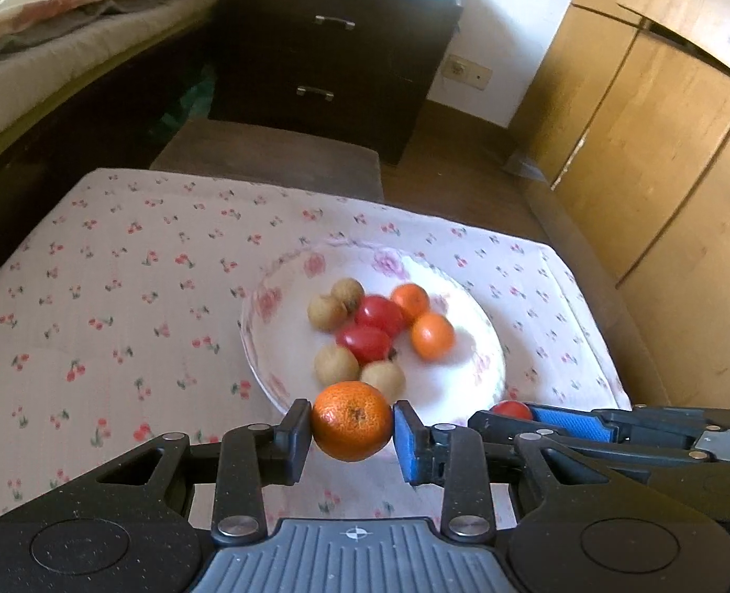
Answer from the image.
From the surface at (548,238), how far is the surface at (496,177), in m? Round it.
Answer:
Around 0.32 m.
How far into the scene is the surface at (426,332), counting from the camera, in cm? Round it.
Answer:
Around 27 cm.
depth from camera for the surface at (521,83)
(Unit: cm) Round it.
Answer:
Around 121 cm.
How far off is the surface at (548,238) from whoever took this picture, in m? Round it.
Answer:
Around 1.07 m.
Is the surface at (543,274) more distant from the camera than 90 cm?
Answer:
Nope.
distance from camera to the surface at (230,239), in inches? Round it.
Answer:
Around 13 in.
